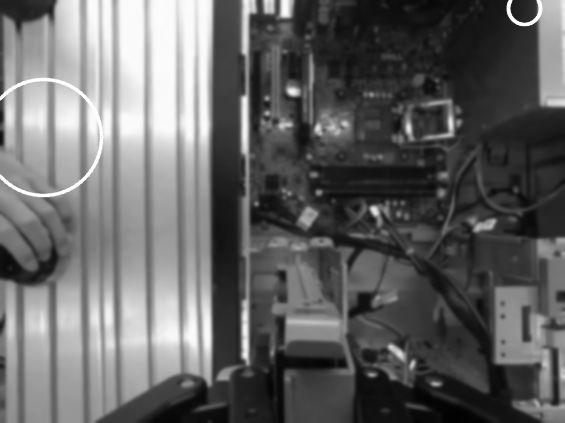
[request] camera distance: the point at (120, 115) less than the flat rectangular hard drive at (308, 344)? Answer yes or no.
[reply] no
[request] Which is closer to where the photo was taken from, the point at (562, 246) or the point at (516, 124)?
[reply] point at (562, 246)
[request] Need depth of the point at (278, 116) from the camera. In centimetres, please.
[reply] 40.2
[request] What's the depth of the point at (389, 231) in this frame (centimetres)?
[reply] 36.5
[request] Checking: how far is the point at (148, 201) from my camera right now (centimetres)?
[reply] 43.0
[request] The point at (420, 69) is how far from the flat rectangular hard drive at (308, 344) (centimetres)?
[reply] 41.1
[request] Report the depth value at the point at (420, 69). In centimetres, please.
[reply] 41.8
